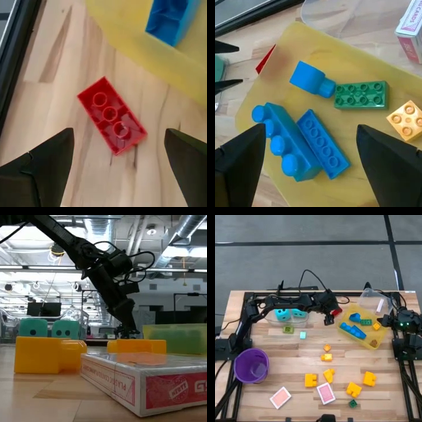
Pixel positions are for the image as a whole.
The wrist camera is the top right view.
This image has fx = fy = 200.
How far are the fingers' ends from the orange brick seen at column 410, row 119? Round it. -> roughly 15cm
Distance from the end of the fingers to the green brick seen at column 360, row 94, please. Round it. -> It's 16cm.
